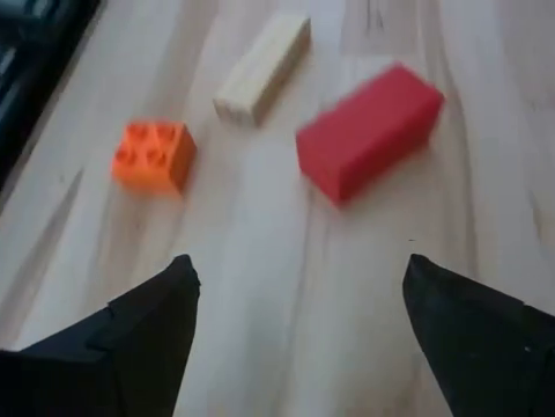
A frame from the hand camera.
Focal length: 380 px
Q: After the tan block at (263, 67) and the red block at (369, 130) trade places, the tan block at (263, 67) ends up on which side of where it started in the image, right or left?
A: right
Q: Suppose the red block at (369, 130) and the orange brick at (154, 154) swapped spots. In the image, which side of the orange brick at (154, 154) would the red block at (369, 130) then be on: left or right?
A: left
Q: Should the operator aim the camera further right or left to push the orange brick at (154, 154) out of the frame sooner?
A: right
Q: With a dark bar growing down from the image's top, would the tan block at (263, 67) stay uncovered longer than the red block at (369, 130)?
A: no
